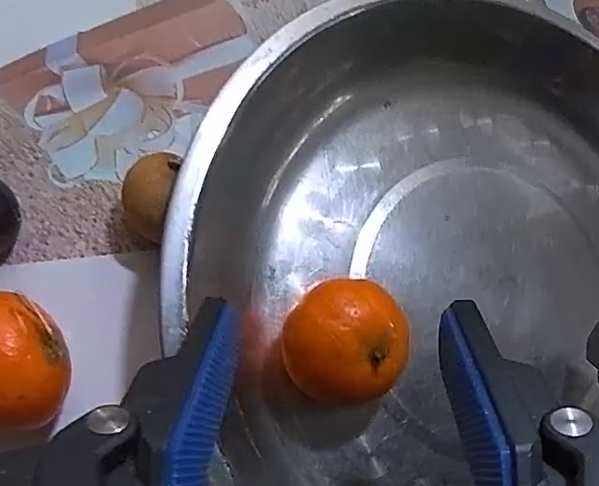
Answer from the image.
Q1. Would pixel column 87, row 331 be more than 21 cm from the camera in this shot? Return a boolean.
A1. false

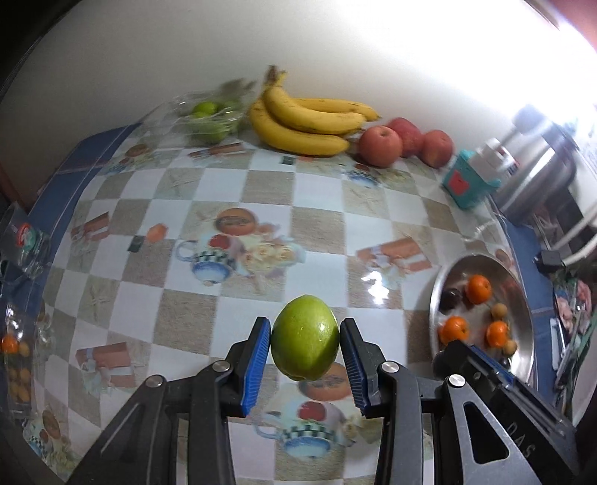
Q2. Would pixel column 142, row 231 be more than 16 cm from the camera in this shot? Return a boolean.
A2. true

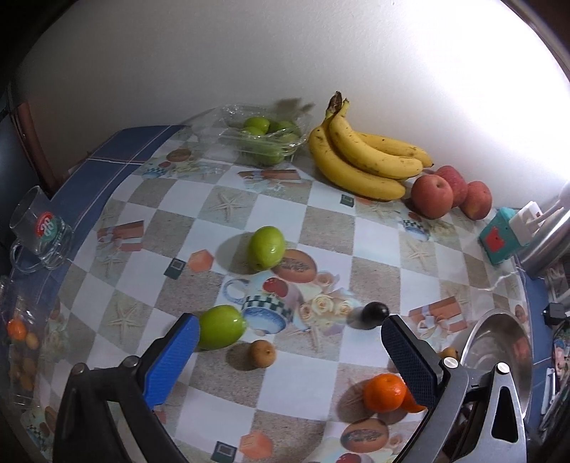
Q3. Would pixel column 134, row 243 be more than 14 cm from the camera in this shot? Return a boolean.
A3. true

